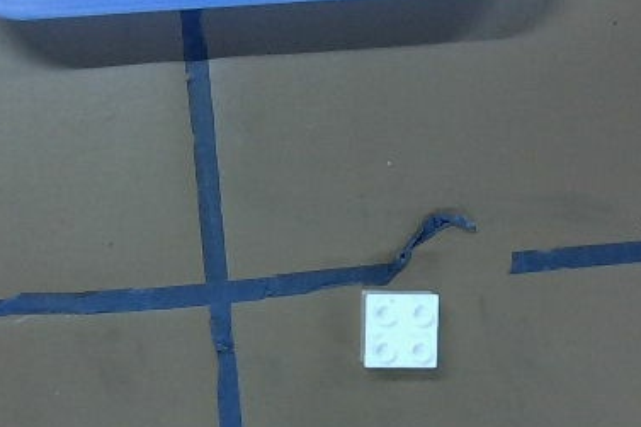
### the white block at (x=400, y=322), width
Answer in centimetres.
3.3 cm

